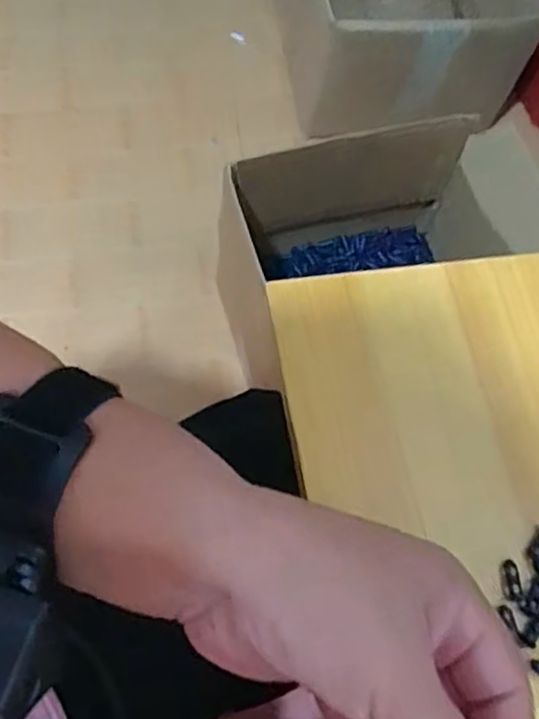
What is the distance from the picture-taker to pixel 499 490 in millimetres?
333

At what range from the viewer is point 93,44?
4.091ft

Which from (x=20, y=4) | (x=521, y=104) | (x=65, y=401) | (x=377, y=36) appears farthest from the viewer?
(x=20, y=4)

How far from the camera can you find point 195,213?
104.1 cm

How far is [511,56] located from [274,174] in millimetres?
378

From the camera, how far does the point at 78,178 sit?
3.510 ft

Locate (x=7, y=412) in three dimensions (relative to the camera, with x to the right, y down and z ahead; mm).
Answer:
(-84, 17, 225)

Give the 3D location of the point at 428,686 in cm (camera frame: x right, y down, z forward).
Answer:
(4.6, 9.4, 21.6)

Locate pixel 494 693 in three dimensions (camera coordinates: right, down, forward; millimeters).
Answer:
(71, 106, 239)

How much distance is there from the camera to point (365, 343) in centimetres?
35.2

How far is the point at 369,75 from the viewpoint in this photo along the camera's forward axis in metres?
0.899

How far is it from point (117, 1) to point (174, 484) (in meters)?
1.264

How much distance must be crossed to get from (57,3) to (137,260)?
1.895 ft

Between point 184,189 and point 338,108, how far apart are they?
270mm

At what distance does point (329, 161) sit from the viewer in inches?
28.97

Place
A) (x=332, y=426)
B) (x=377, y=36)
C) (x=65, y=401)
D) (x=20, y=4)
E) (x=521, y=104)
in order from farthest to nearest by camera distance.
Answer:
1. (x=20, y=4)
2. (x=521, y=104)
3. (x=377, y=36)
4. (x=332, y=426)
5. (x=65, y=401)

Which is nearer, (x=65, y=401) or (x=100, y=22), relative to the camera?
(x=65, y=401)

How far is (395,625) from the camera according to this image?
21.8 centimetres

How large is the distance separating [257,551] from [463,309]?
0.198 m

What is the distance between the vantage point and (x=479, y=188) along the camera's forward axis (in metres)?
0.914

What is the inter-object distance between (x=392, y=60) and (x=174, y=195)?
0.379 metres

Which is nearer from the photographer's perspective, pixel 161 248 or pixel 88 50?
pixel 161 248
